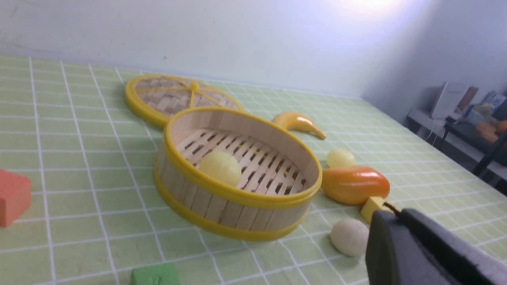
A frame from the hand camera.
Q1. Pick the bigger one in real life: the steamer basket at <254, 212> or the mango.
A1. the steamer basket

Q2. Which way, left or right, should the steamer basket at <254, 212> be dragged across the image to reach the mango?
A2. right

